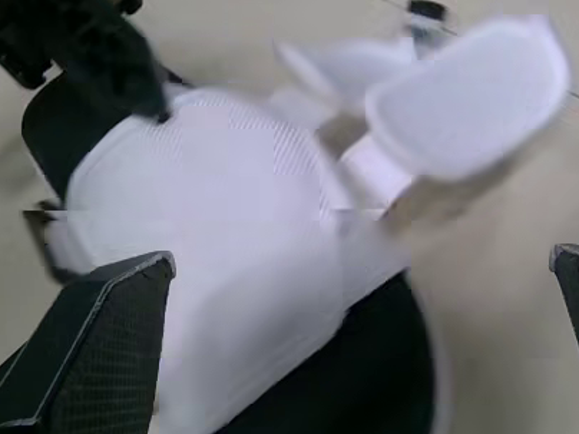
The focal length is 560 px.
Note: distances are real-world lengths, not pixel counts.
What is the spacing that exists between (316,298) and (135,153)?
77 millimetres

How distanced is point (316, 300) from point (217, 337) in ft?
0.099

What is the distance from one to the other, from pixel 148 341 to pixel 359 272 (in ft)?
0.306

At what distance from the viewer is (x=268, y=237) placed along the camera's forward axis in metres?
0.167

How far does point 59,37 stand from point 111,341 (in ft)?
0.510

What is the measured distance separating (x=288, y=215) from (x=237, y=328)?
0.125ft

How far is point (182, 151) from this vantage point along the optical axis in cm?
18.4

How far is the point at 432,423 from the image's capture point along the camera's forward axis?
15.7cm

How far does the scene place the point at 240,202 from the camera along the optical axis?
0.174 metres

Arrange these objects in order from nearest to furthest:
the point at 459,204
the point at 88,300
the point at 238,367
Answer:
the point at 88,300, the point at 238,367, the point at 459,204

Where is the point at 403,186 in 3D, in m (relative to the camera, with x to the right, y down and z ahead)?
(0.037, -0.010, 0.180)

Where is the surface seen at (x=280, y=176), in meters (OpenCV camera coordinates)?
(-0.003, -0.013, 0.177)

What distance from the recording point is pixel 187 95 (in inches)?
7.57

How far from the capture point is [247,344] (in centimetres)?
15.2

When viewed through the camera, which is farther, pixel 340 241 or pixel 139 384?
pixel 340 241

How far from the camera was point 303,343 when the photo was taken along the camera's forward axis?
0.514 feet

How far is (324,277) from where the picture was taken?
163mm

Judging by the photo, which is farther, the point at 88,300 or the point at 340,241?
the point at 340,241

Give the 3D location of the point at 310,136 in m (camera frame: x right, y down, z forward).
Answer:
(0.007, -0.027, 0.187)

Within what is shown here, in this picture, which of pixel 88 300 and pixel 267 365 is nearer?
pixel 88 300

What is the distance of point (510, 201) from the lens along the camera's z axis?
0.775 feet

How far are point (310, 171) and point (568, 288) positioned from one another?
99 millimetres

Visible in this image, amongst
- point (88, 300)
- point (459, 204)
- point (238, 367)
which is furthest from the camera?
point (459, 204)
